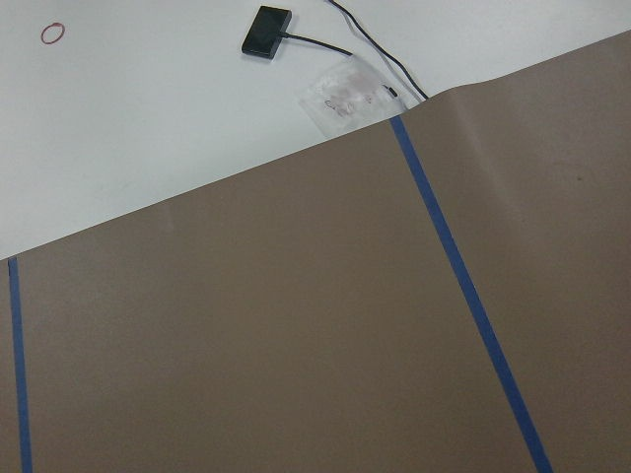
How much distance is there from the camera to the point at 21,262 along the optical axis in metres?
0.454

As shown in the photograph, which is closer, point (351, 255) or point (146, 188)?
point (351, 255)

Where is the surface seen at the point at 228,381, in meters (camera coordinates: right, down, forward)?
(-0.073, 0.120, 0.384)

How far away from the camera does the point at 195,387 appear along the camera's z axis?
1.270 ft

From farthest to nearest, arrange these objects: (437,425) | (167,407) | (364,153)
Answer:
1. (364,153)
2. (167,407)
3. (437,425)

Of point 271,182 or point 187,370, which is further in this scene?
point 271,182

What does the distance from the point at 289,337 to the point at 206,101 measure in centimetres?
35.7

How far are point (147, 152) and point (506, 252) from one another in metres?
0.448

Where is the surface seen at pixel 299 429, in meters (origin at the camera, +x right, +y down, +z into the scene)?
(-0.013, 0.151, 0.363)

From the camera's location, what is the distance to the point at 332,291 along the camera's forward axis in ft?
1.282

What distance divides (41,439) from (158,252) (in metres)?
0.189

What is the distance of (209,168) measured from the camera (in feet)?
1.853

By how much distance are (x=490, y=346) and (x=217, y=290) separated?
0.765 ft

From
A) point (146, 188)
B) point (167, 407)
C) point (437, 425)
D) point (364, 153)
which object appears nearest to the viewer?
point (437, 425)

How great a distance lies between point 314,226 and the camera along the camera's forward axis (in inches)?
16.17

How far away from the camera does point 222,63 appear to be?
2.008 feet

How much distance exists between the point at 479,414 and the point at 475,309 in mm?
78

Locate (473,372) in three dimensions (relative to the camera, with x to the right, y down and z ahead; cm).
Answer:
(12.2, 10.4, 35.2)

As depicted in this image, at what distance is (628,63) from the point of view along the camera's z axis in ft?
1.320

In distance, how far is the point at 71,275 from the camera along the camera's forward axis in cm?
44.0

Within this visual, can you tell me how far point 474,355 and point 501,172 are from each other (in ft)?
0.514

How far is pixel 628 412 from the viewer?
32.6cm

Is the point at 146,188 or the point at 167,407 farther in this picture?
the point at 146,188
